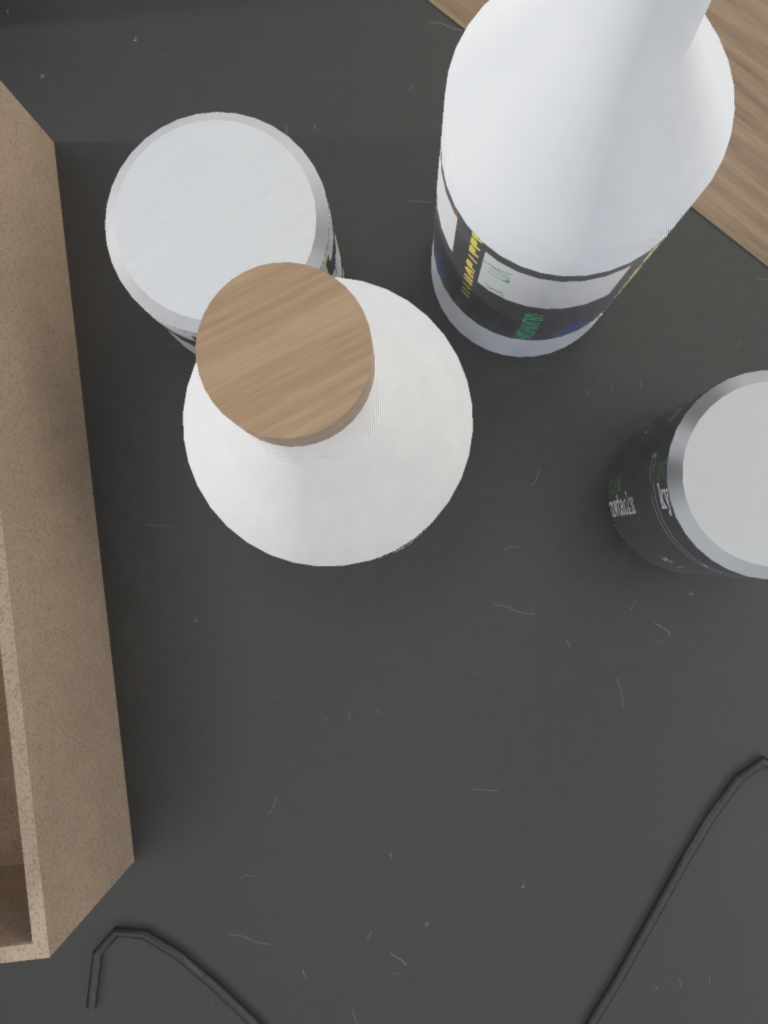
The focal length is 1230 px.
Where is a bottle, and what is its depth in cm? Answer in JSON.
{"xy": [310, 401], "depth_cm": 20.8}
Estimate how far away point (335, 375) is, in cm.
20.8
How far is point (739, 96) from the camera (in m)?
1.229
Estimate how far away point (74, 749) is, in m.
0.440
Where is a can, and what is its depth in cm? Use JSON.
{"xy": [213, 214], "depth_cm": 40.3}
